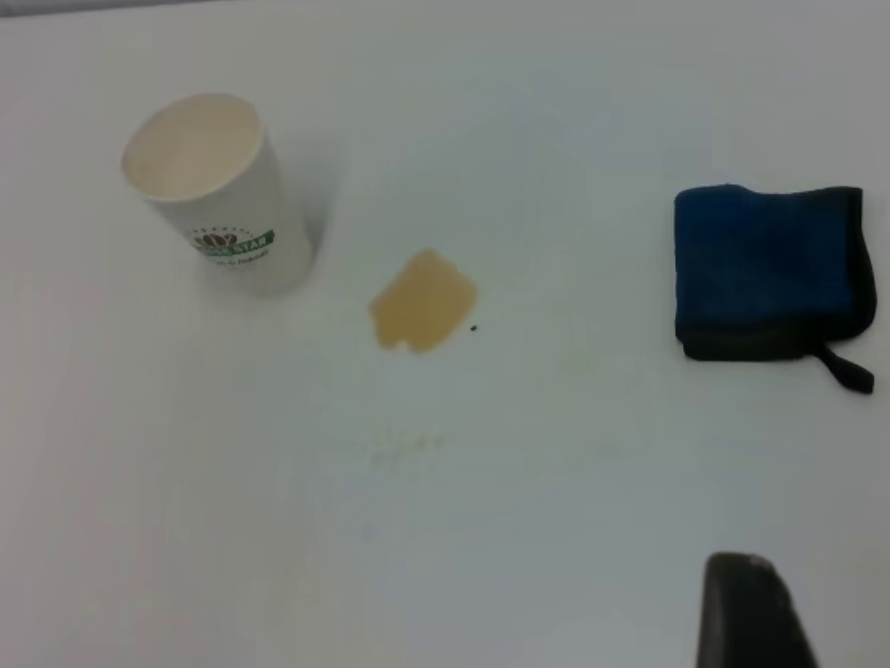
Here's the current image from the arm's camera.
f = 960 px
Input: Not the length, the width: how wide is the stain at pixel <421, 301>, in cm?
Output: 6.9 centimetres or so.
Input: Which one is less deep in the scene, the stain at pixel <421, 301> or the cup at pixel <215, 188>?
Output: The cup is in front.
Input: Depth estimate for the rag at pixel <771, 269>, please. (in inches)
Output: It's roughly 22.1 inches from the lens.
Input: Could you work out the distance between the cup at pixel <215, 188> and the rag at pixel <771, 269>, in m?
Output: Straight line: 0.315 metres.
